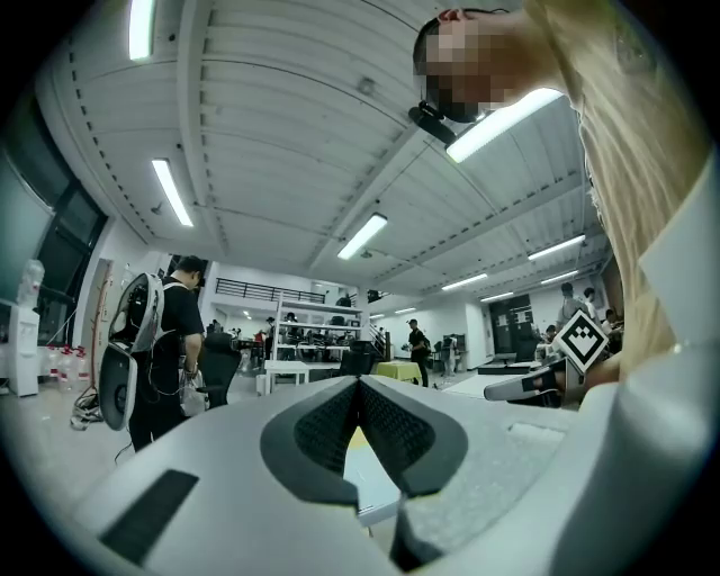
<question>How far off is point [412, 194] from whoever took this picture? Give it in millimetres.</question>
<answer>approx. 1974 mm</answer>
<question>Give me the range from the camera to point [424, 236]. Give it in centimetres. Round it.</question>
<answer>approx. 285 cm</answer>
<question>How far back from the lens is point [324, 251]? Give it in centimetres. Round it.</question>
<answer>approx. 297 cm</answer>
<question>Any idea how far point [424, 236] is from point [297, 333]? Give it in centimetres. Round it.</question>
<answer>approx. 300 cm</answer>
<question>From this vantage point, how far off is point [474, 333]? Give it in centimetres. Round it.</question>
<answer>approx. 490 cm</answer>
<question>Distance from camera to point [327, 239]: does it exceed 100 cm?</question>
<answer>yes</answer>
